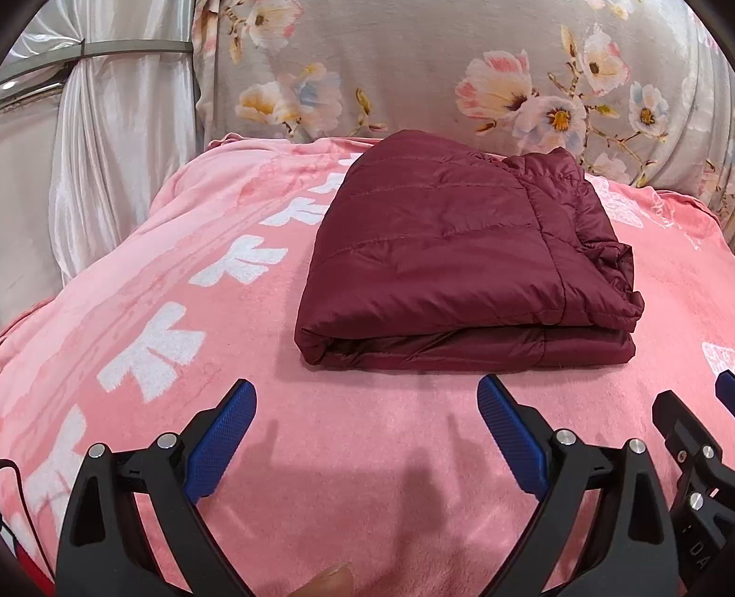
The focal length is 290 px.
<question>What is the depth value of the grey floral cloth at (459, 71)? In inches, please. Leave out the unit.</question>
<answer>17.4</answer>
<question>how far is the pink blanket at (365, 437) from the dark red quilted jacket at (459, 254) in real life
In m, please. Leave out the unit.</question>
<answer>0.112</answer>
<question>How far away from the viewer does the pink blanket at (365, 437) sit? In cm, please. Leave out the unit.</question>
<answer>14.1</answer>
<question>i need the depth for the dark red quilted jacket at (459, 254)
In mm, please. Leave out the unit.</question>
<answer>152</answer>
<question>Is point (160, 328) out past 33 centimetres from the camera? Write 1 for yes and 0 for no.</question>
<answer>0</answer>
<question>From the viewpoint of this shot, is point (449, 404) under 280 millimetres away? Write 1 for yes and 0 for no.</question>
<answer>1</answer>
